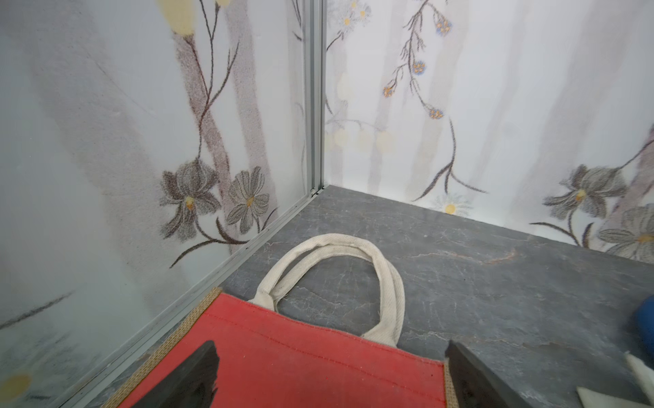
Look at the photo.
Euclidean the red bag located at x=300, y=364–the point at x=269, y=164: 13.1 inches
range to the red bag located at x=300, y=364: 7.1 inches
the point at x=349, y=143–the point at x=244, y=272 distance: 13.2 inches
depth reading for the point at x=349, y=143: 19.7 inches
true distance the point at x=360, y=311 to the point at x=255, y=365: 4.2 inches
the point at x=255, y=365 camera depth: 7.1 inches
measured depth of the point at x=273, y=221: 13.4 inches
